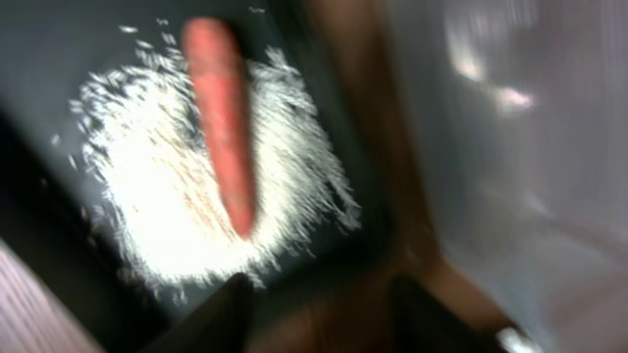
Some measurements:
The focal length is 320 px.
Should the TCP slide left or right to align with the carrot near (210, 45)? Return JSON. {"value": "left"}
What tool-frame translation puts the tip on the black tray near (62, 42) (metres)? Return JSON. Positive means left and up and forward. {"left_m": 0.141, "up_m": 0.062, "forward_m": 0.120}
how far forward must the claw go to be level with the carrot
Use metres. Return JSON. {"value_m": 0.111}
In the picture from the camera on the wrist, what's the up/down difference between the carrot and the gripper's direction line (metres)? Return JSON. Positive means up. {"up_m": 0.061}
